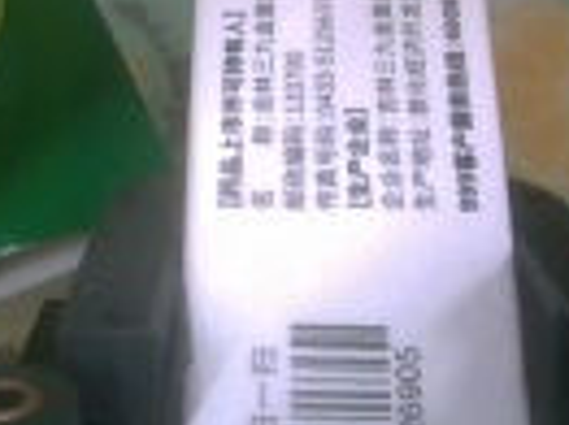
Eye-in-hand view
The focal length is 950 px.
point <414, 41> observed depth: 3.4 inches.
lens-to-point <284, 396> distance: 2.7 inches.
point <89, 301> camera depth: 2.9 inches.
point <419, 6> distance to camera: 3.4 inches.
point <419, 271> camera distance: 3.0 inches.
